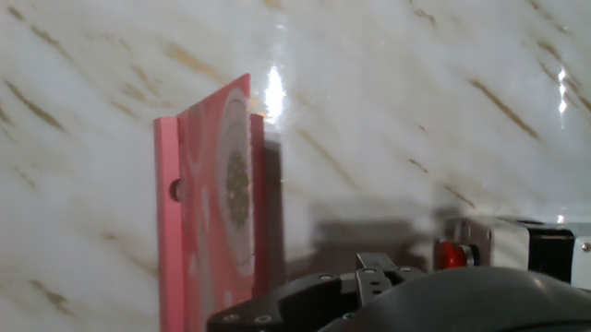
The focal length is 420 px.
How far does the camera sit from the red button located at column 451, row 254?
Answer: The red button located at column 451, row 254 sits about 373 millimeters away.
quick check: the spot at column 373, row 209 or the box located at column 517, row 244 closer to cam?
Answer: The box located at column 517, row 244 is closest.
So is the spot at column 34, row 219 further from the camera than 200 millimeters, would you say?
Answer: yes
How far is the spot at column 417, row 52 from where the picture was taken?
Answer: The camera is 415 millimeters from the spot at column 417, row 52.
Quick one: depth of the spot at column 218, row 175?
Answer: About 269 millimeters.
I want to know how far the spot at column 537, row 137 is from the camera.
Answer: About 420 millimeters.
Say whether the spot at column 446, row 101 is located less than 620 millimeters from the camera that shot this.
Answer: yes
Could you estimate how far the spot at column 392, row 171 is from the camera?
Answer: 417 millimeters or so.
